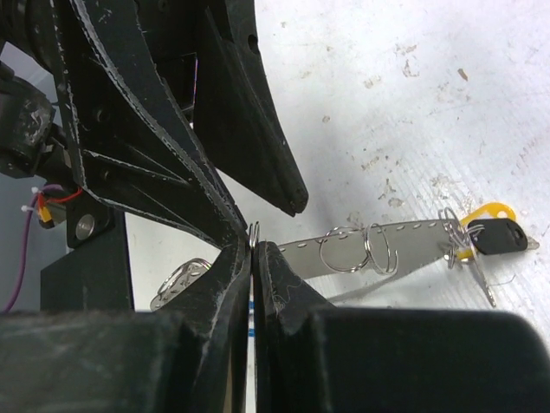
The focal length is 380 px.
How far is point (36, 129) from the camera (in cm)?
37.3
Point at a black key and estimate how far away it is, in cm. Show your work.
Location: (500, 239)
Opposite edges: (496, 218), (499, 253)
Size in pixels = sqrt((499 - 496)^2 + (253 - 218)^2) = 35 px
Real size ≈ 2.1 cm
Distance = focal length * real size / size in pixels = 380 * 2.1 / 35 = 22.8 cm
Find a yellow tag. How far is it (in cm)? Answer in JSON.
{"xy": [497, 209], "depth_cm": 24.2}
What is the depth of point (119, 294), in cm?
37.8
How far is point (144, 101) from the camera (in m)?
0.133
